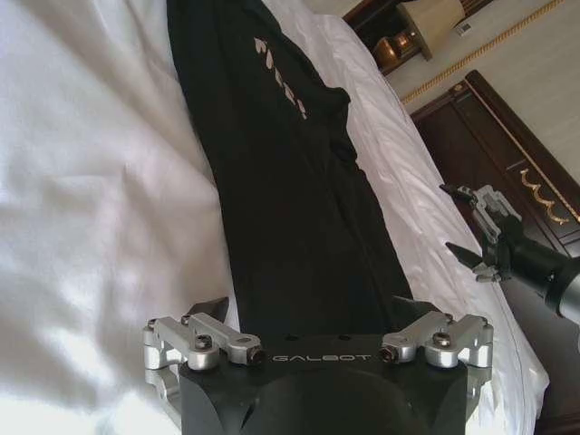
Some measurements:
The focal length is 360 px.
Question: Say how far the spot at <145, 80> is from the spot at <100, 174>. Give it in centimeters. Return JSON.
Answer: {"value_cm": 10.0}

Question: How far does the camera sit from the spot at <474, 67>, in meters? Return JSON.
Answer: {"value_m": 2.327}

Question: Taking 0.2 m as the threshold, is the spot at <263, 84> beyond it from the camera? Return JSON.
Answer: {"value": true}

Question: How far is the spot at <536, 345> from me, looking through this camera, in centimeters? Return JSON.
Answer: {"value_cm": 150.2}

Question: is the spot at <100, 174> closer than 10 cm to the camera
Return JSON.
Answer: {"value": false}

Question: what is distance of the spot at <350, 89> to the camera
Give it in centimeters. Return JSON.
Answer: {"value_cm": 122.1}

